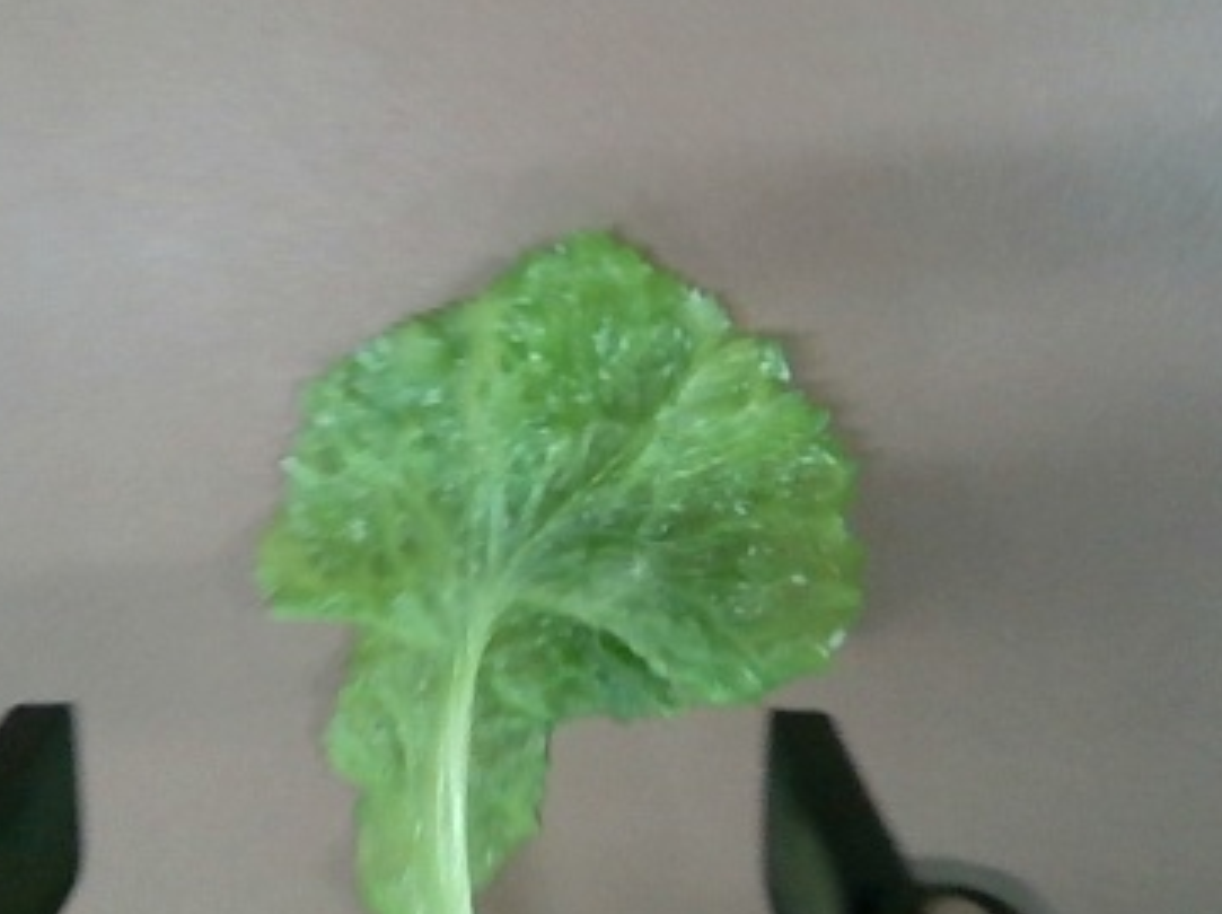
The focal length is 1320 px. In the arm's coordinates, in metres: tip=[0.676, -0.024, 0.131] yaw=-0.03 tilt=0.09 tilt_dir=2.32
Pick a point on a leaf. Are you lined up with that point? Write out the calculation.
Leaf: at (570, 489)
Where the gripper would land: (490, 570)
Error right in the image ≈ 0.017 m
Error up in the image ≈ 0.018 m
Image right, in the arm's axes = (cos(yaw), sin(yaw)) = (cos(-0.03), sin(-0.03)) = (1.000, -0.030)
Image up, in the arm's axes = (-sin(yaw), cos(yaw)) = (0.030, 1.000)
Move = error right × image right + error up × image up = 0.017 × (1.000, -0.030) + 0.018 × (0.030, 1.000) = (0.018, 0.017) m
New position = tip + move = (0.676, -0.024) + (0.018, 0.017) = (0.694, -0.007) m
Length of the move = √(0.018² + 0.017²) = 0.025 m
Lined up (within 0.02 m)? 0.025 ≥ 0.02, so no
